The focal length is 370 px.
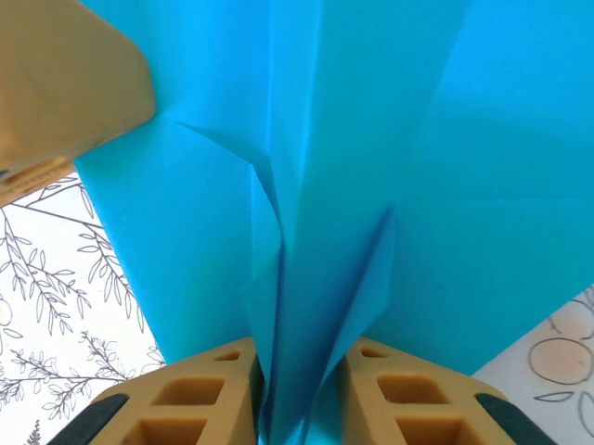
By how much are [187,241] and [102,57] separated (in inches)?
1.71

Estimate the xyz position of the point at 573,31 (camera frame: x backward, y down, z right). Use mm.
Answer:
(-75, -39, 57)

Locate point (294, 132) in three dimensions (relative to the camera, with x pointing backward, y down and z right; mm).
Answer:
(-76, -19, -1)

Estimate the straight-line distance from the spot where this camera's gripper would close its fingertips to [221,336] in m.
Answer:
0.021

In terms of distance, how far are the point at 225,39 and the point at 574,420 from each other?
0.117m

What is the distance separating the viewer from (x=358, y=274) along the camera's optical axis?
0.266 feet

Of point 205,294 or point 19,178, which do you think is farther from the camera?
point 205,294

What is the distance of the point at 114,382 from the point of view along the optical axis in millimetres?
117

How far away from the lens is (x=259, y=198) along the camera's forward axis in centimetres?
8.6

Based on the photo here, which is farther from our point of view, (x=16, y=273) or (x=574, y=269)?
(x=16, y=273)

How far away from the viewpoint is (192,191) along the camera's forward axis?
0.290 ft

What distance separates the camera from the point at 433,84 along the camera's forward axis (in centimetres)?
7.8

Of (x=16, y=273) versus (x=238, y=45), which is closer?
(x=238, y=45)

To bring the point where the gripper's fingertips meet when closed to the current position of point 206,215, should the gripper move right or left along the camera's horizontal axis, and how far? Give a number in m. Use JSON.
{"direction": "left", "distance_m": 0.023}

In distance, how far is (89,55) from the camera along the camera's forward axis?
64 mm

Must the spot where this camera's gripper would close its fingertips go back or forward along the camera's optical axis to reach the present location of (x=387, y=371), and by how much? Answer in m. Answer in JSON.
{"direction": "back", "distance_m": 0.021}

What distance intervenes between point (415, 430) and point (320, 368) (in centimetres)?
2.7

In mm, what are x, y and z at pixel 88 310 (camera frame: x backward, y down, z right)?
(-118, 29, -68)

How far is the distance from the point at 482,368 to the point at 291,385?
46 millimetres

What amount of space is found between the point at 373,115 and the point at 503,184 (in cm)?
3.3

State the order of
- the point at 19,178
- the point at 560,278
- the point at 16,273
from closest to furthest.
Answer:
the point at 19,178 → the point at 560,278 → the point at 16,273

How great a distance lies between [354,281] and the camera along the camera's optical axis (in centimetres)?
8.1

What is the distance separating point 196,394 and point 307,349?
2.5cm

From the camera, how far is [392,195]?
0.081 metres

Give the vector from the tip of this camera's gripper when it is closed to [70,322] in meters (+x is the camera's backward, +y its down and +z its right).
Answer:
(-0.027, -0.001, -0.076)

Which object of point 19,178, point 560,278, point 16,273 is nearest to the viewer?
point 19,178

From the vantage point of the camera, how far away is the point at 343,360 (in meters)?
0.079
